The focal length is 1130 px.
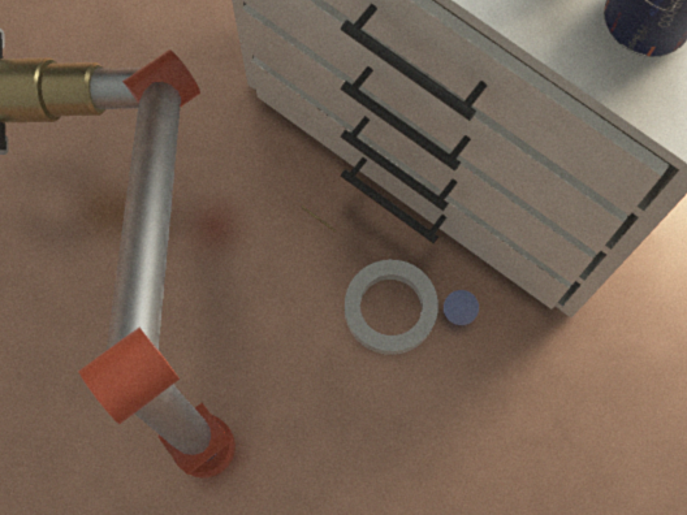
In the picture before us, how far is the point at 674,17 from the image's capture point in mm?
832

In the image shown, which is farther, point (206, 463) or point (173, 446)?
point (206, 463)

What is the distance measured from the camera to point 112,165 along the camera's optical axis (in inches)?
56.42

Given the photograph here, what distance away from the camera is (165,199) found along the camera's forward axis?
3.459 ft

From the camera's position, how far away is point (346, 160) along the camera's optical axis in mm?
1413

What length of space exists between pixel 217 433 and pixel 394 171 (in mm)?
343

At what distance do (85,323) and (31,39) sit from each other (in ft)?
1.258

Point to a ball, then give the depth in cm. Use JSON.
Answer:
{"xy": [461, 307], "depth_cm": 134.3}

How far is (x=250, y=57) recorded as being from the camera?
4.485ft

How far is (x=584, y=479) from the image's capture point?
4.366 feet

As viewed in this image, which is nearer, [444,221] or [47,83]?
[47,83]

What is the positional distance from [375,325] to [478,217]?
0.646ft

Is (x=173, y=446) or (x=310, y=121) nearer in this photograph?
(x=173, y=446)

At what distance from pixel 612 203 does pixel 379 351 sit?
1.406 ft

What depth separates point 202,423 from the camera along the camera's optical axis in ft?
3.832

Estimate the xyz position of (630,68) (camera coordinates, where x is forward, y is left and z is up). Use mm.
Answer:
(899, -230, 152)

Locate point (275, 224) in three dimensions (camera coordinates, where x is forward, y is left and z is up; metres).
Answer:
(1.414, 0.085, 0.041)

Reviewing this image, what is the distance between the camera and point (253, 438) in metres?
1.343
